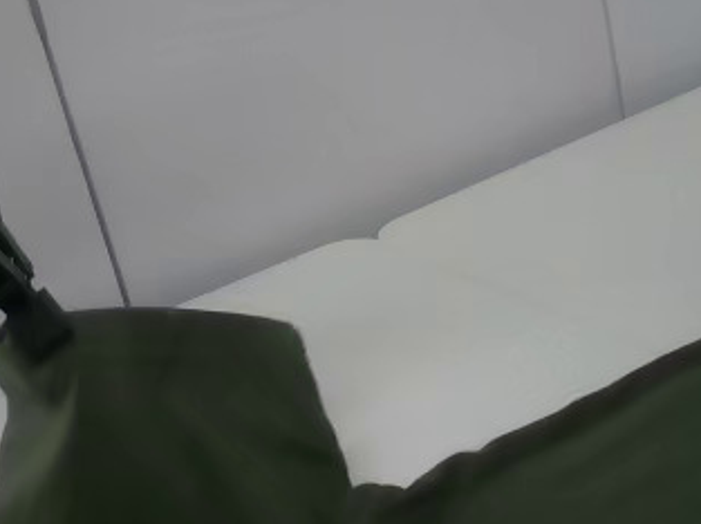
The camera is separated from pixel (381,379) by 67 centimeters.
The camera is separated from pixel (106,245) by 82 centimeters.
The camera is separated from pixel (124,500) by 51 centimeters.
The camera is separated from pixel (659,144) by 90 centimeters.
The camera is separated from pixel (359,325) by 74 centimeters.
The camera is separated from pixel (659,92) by 99 centimeters.
